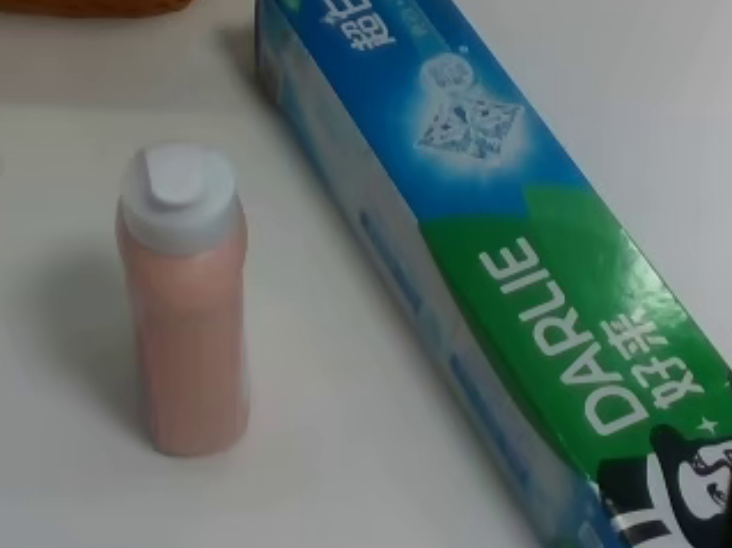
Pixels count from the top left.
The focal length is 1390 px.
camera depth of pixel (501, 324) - 39.6 centimetres
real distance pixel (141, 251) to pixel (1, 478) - 10.8 centimetres
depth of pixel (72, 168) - 46.5 centimetres
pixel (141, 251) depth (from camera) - 33.2 centimetres
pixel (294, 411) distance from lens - 42.2 centimetres
